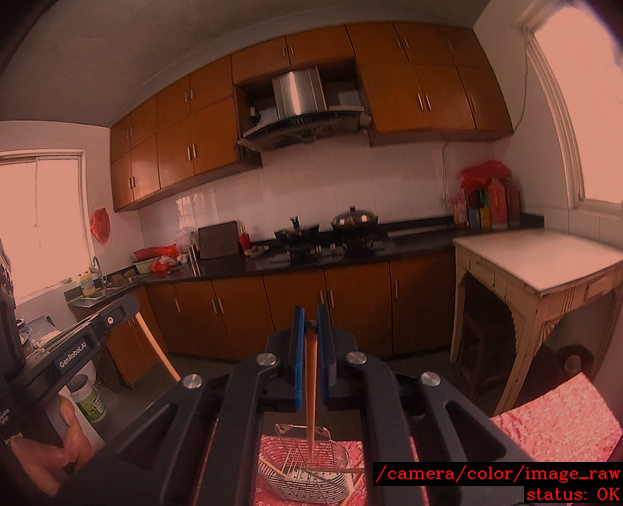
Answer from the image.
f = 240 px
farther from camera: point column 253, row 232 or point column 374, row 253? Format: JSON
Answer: {"result": "point column 253, row 232"}
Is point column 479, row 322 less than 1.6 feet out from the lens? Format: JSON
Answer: {"result": false}
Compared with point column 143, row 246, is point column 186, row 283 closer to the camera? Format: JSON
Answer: {"result": true}
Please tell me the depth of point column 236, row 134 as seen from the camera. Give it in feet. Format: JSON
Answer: {"result_ft": 4.6}
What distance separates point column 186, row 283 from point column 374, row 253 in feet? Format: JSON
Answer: {"result_ft": 4.1}
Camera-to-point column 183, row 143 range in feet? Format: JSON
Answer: {"result_ft": 4.9}
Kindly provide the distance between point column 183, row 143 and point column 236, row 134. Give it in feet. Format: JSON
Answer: {"result_ft": 1.5}
